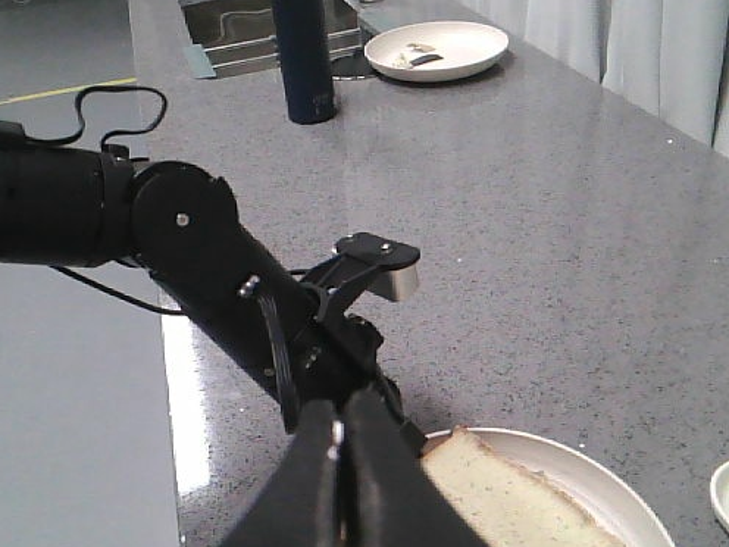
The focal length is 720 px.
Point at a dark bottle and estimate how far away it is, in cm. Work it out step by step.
Location: (307, 37)
Edges: (275, 38), (325, 31)
Size in the image = √((325 − 275)² + (38 − 31)²) = 50 px
True size ≈ 6.5 cm
Depth = focal length × true size ÷ size in the image = 720 × 6.5 ÷ 50 = 93.6 cm
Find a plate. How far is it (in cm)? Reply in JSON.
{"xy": [650, 537], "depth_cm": 41.0}
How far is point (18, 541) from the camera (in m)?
1.525
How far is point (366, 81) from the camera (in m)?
1.115
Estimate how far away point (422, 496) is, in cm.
8.2
